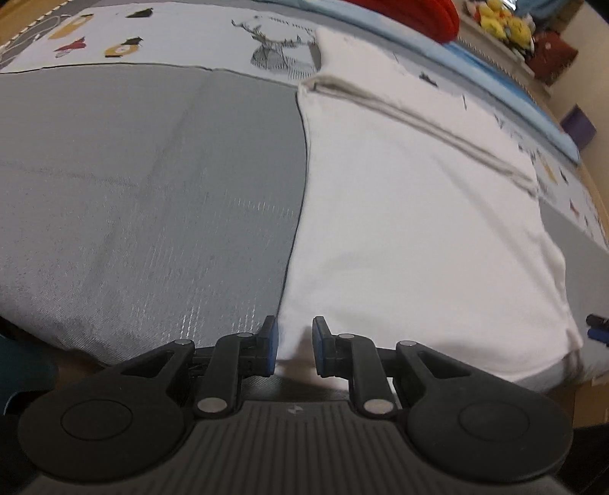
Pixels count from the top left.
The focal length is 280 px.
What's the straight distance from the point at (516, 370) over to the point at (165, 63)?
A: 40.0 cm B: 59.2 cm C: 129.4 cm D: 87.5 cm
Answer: B: 59.2 cm
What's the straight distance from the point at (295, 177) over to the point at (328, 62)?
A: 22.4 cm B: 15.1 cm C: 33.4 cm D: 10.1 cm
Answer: A: 22.4 cm
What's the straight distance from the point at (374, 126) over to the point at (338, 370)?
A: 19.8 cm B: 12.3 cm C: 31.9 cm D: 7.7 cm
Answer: C: 31.9 cm
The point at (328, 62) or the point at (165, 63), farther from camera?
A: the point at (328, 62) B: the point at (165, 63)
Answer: A: the point at (328, 62)
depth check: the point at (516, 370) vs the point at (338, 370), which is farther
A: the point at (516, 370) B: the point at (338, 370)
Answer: A: the point at (516, 370)
